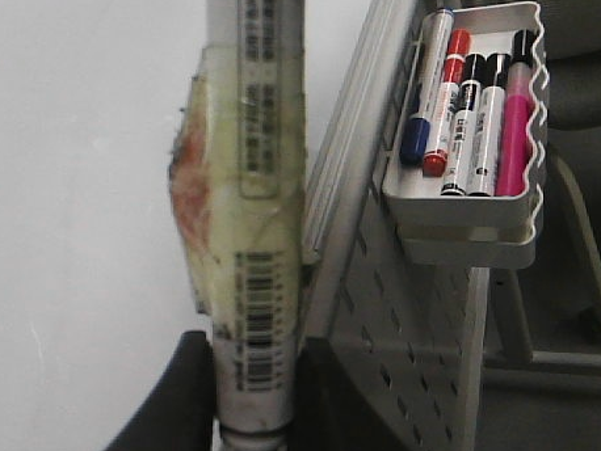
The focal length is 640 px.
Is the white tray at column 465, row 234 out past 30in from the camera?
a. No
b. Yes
a

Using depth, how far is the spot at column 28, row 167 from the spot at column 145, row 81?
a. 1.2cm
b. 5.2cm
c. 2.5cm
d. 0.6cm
b

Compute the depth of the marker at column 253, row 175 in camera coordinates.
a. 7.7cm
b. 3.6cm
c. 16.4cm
a

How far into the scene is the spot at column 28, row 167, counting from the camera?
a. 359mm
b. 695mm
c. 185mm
c

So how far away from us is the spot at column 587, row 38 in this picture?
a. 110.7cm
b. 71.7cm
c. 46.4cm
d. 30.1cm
b

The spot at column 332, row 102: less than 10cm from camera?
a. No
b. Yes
a

